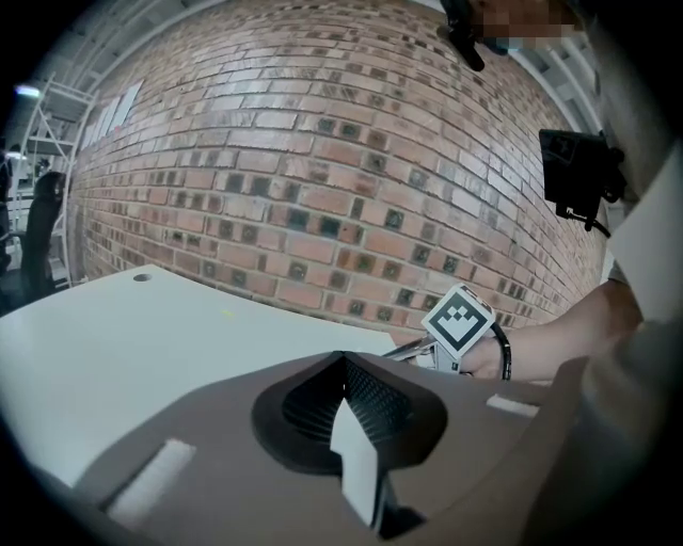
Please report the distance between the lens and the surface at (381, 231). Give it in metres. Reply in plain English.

The surface at (381, 231) appears at a camera distance of 0.37 m.

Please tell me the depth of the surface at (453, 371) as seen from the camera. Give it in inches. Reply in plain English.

The surface at (453, 371) sits 6 in from the camera.

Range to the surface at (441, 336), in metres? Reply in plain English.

The distance between the lens and the surface at (441, 336) is 0.16 m.

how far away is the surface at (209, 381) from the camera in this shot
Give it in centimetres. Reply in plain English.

Seen from the camera, the surface at (209, 381) lies at a depth of 15 cm.

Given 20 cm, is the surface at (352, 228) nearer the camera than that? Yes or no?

no

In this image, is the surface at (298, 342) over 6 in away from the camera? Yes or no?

yes

